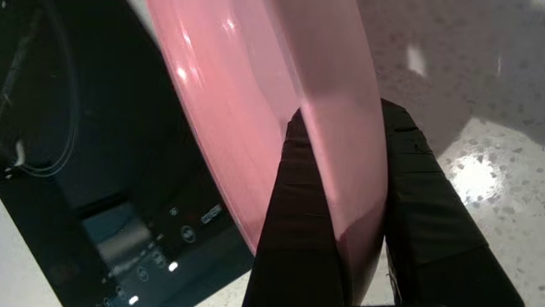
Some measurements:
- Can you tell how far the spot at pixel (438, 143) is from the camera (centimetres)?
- 17.8 centimetres, roughly.
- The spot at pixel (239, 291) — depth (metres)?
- Approximately 0.284 metres.
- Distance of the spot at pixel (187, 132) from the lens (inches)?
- That's 10.7 inches.
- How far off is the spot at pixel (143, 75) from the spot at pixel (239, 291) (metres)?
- I get 0.163 metres.
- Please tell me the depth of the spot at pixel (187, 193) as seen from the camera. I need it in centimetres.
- Close to 28.8 centimetres.
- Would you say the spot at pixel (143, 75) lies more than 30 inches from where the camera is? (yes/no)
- no
